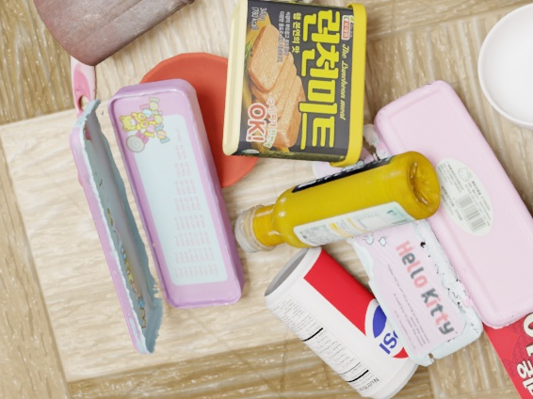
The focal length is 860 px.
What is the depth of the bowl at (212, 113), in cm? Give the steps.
Edge pixels: (165, 59), (251, 170)
Real size ~ 12.3 cm
Size in the image = sqrt((251 - 165)**2 + (170 - 59)**2) = 140 px
Distance from the camera = focal length * real size / size in the image = 860 * 12.3 / 140 = 75.6 cm
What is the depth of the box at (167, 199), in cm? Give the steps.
Edge pixels: (82, 96), (152, 351)
Real size ~ 21.6 cm
Size in the image = sqrt((152 - 82)**2 + (351 - 96)**2) = 264 px
Distance from the camera = focal length * real size / size in the image = 860 * 21.6 / 264 = 70.4 cm
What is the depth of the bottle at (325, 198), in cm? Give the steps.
Edge pixels: (235, 234), (439, 180)
Real size ~ 17.3 cm
Size in the image = sqrt((439 - 235)**2 + (234 - 180)**2) = 211 px
Distance from the camera = focal length * real size / size in the image = 860 * 17.3 / 211 = 70.5 cm
